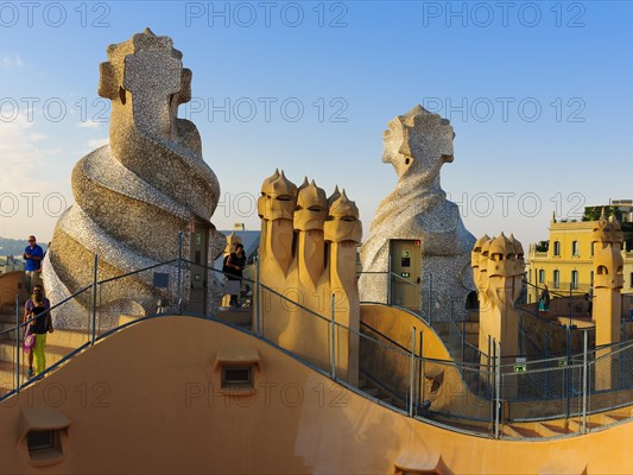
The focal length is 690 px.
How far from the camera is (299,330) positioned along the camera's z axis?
32.7ft

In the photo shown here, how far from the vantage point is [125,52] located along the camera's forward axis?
11899mm

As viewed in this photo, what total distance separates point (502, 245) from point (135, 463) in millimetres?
8210

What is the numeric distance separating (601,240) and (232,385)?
10.8 metres

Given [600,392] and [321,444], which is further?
[600,392]

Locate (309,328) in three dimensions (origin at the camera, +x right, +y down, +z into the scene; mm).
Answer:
(-104, 1318, 9953)

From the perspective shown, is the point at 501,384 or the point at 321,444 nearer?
the point at 321,444

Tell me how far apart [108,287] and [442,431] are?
5.60 meters

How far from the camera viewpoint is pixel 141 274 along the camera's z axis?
11004 mm

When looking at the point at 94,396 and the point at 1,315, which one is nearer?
the point at 94,396

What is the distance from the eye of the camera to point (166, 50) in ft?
39.8

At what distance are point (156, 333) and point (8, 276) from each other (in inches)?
187

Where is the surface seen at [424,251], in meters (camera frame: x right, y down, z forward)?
(2.72, 0.34, 17.34)

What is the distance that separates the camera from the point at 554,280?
42042mm

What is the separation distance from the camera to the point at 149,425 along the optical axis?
8737 millimetres

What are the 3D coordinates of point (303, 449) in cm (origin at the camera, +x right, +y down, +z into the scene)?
(-18, 284, 918)

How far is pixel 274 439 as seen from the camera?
9178 millimetres

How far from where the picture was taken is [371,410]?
921cm

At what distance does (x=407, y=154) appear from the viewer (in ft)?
58.6

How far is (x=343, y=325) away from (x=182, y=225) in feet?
11.7

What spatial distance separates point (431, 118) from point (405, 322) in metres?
7.77
